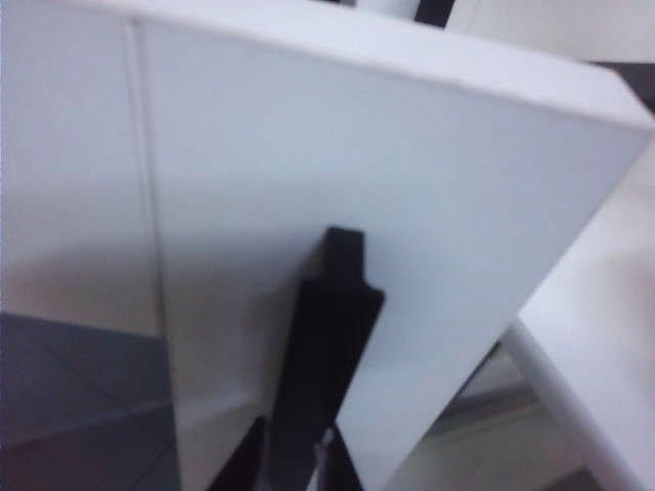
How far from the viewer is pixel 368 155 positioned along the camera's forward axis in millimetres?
73

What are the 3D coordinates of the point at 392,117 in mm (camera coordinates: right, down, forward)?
(8, -20, 70)

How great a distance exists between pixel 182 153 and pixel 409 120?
0.113 ft

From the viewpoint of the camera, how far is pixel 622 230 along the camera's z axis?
262 mm

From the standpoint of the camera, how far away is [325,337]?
0.241ft

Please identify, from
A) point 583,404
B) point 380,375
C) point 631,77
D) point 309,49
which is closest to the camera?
point 309,49

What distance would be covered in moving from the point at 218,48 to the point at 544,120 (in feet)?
0.16

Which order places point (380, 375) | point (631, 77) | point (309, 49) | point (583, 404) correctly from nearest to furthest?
point (309, 49) < point (380, 375) < point (583, 404) < point (631, 77)

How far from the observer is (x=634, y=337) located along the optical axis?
0.20 m

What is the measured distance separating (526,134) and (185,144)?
52mm

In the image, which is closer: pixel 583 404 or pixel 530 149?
pixel 530 149

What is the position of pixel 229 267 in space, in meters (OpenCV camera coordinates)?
(-0.019, 0.004, 0.082)

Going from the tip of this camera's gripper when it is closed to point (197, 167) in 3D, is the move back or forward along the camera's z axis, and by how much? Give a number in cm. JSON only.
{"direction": "back", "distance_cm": 2.4}

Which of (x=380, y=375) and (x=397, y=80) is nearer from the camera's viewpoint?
(x=397, y=80)

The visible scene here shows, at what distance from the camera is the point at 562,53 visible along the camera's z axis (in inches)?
11.21

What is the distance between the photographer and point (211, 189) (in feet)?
0.24

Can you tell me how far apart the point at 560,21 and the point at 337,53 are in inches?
10.20

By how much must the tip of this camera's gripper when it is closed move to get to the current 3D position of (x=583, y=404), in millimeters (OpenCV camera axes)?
(99, 19, 74)

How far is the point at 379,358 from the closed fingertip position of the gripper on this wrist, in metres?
0.02

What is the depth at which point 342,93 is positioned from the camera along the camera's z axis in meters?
0.07

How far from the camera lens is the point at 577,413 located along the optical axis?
0.17m

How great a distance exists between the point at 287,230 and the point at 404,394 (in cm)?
5.9

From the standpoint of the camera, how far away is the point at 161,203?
2.91 inches

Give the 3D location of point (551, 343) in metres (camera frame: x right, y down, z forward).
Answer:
(0.086, 0.039, 0.188)

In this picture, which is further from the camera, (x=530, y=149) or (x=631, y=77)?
(x=631, y=77)
